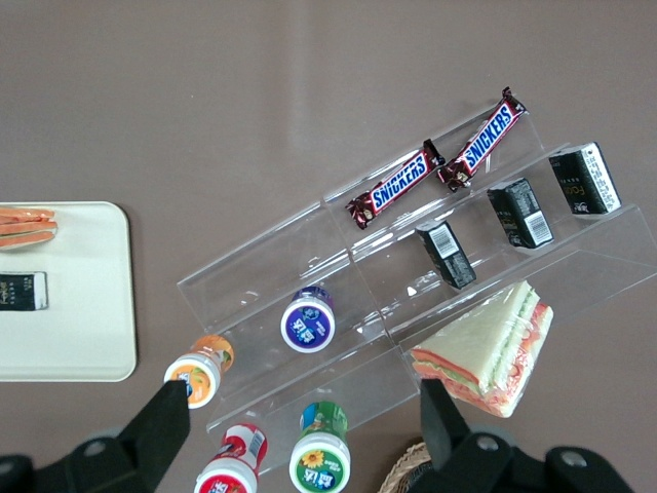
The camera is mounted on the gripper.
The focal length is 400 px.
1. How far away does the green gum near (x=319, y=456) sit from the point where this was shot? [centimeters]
About 35 cm.
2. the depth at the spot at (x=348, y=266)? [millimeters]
Maybe 568 mm.
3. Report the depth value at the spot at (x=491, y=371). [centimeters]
I'd say 33 cm.
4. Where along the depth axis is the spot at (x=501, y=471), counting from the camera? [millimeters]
The spot at (x=501, y=471) sits about 85 mm away.
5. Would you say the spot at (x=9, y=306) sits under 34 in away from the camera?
yes
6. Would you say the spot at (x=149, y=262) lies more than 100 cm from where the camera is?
no
